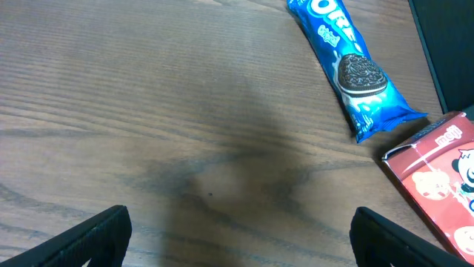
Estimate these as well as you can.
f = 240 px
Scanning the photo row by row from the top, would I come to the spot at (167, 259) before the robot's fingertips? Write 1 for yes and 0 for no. 0
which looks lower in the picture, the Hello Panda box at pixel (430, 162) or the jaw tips the jaw tips
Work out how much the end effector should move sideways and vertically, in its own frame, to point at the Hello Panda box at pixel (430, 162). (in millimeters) right: 142 millimeters; down: 24 millimeters
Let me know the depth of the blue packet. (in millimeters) 197 millimeters
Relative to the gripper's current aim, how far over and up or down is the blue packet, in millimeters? right: 114 millimeters; up: 7 millimeters
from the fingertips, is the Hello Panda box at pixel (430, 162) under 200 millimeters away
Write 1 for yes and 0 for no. 1
